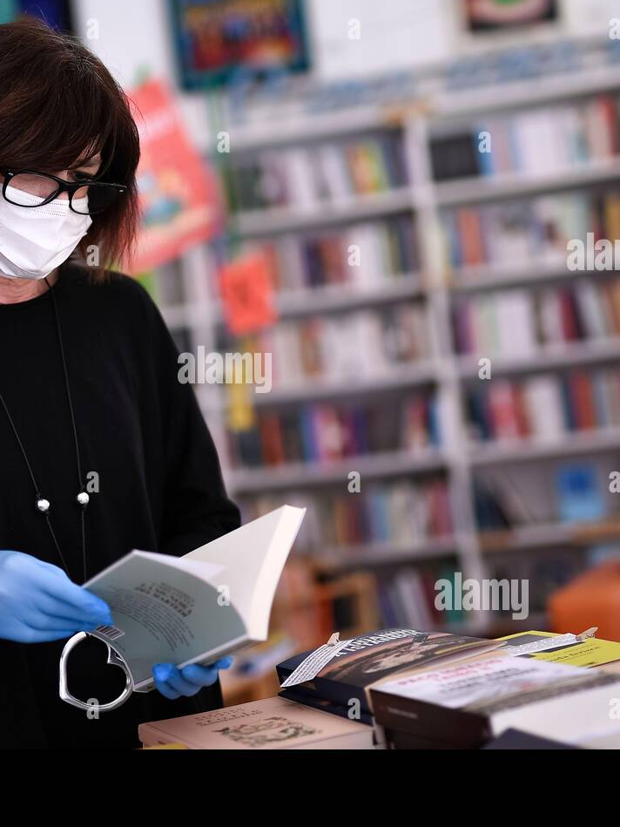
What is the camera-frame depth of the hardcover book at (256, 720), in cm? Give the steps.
Edge pixels: (138, 730), (374, 730)
Actual size across the view: about 23.4 cm
Size in pixels = 374 - 138 = 236 px
Focal length: about 1030 px
Distance from the camera = focal length * actual size / size in pixels = 1030 * 23.4 / 236 = 102.1 cm
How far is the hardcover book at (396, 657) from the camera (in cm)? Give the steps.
Edge pixels: (280, 693), (497, 641)
Actual size across the view: about 23.5 cm
Size in pixels = sqrt((497 - 280)^2 + (693 - 641)^2) = 223 px
Distance from the camera = focal length * actual size / size in pixels = 1030 * 23.5 / 223 = 108.5 cm
